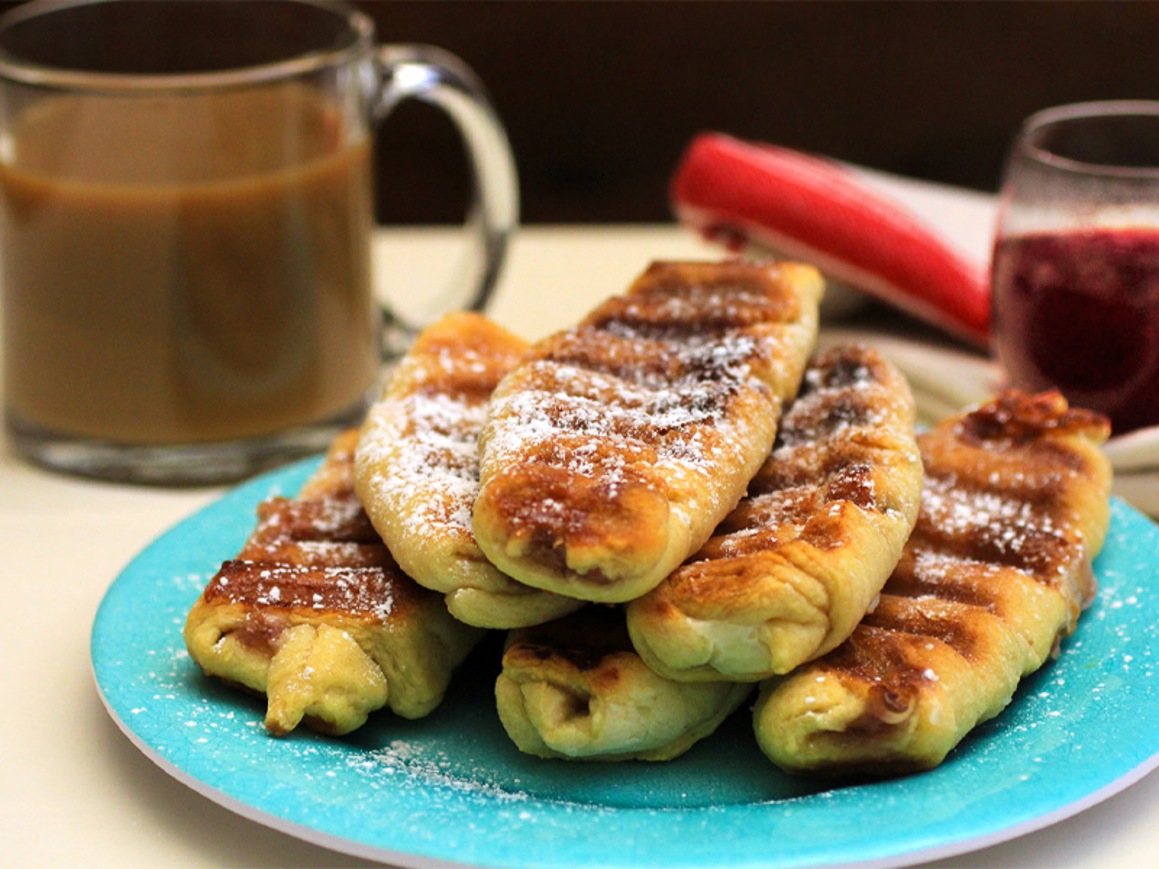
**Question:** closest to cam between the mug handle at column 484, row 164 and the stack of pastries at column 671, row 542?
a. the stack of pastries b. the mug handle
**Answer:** a

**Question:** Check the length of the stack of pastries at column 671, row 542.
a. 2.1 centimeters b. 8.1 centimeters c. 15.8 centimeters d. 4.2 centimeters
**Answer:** c

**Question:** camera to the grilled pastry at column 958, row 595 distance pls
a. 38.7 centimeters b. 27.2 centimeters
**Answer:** a

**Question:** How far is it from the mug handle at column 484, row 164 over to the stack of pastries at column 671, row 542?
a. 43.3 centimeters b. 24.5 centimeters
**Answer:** b

